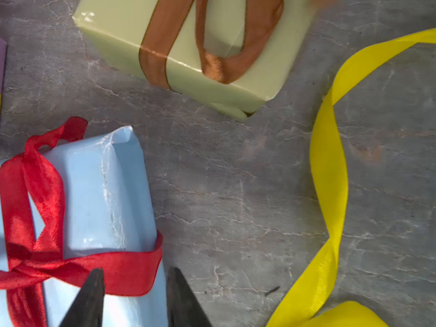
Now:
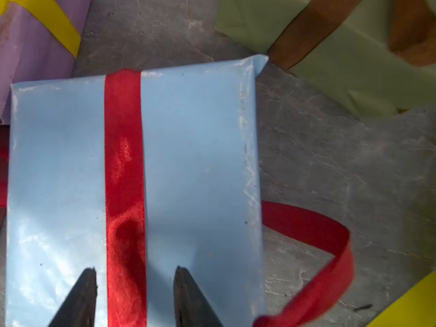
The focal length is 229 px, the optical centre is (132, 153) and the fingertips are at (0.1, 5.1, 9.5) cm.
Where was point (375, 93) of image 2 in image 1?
[226, 103]
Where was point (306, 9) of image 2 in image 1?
[141, 50]
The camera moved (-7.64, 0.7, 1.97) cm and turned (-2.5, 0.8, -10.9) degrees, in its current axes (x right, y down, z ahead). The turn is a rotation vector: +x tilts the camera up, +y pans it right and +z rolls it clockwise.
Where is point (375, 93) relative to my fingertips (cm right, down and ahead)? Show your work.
Match in image 1: (226, 103)
Lens distortion: small
Without the rotation = (226, 103) rotated by (2.5, -0.8, 10.9) degrees = (232, 111)
Disparity in x = 232 − 375 = -143 px
Pixels from centre = 232 − 132 = 100 px
Depth = (focal length × move right − pixels from centre × move ahead) / disparity = (229 × (-7.64) − 100 × 1.97) / (-143) = (-1749.56 − 197) / (-143) = -1946.56 / (-143) = 13.6 cm
Right of the camera ≈ 14.5 cm
Down from the camera ≈ -3.3 cm
Offset = (right, down, depth) − fingertips = (14.5, -3.3, 13.6) − (0.1, 5.1, 9.5) = (14.4, -8.4, 4.1) cm
Is that point where the fingertips would close? no
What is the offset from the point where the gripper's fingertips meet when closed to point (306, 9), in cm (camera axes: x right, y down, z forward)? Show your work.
Match in image 1: (141, 50)
Lens distortion: small
Without the rotation = (141, 50) rotated by (2.5, -0.8, 10.9) degrees = (159, 41)
Disparity in x = 159 − 306 = -147 px
Pixels from centre = 159 − 132 = 27 px
Depth = (focal length × move right − pixels from centre × move ahead) / disparity = (229 × (-7.64) − 27 × 1.97) / (-147) = (-1749.56 − 53.19) / (-147) = -1802.75 / (-147) = 12.3 cm
Right of the camera ≈ 9.4 cm
Down from the camera ≈ -7.2 cm
Offset = (right, down, depth) − fingertips = (9.4, -7.2, 12.3) − (0.1, 5.1, 9.5) = (9.3, -12.3, 2.8) cm
Is that point where the fingertips would close? no
